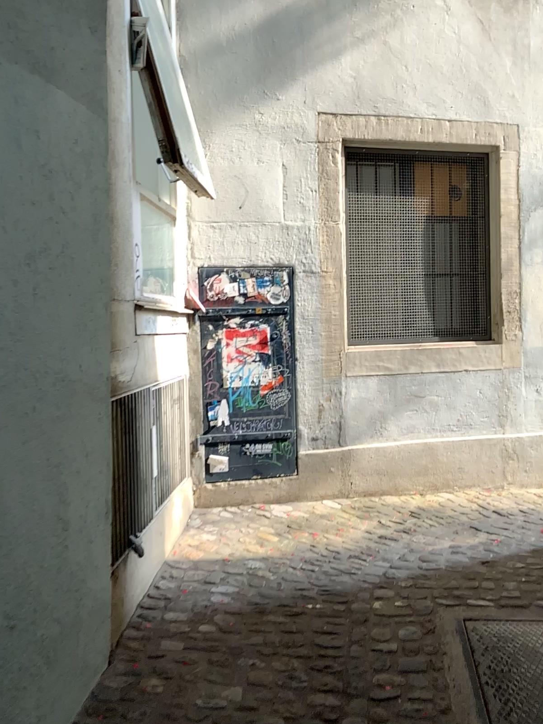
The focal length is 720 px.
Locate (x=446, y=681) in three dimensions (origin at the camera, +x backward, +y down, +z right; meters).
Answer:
(-2.39, 1.04, 0.57)

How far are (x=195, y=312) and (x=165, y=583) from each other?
62.2 inches

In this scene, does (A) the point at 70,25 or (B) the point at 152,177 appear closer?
(A) the point at 70,25

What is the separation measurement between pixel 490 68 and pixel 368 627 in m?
3.63

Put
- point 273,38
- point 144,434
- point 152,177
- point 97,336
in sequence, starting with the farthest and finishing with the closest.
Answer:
point 273,38 → point 152,177 → point 144,434 → point 97,336

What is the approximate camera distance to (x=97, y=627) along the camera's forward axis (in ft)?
8.00

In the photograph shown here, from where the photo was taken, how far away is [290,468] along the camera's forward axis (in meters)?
4.39

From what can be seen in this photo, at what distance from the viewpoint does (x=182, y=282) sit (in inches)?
158

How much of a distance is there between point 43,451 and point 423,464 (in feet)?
10.1

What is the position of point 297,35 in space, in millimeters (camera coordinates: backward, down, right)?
(-4254, -1943, 154)

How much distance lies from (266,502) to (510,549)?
1.36m

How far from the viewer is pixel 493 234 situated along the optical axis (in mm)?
4723

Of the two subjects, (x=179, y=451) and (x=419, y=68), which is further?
(x=419, y=68)

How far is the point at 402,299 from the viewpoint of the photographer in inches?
183

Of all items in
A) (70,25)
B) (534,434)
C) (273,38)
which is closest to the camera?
(70,25)

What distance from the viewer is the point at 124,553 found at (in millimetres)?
2693

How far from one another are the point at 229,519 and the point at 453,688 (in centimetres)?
181

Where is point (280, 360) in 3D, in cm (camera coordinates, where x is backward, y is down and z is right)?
(-431, -1, 5)

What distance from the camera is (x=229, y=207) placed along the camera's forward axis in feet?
13.7

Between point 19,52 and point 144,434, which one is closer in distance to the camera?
point 19,52

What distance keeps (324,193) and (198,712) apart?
3.01 meters

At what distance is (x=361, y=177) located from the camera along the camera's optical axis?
4511 millimetres

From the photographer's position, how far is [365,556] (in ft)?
11.5
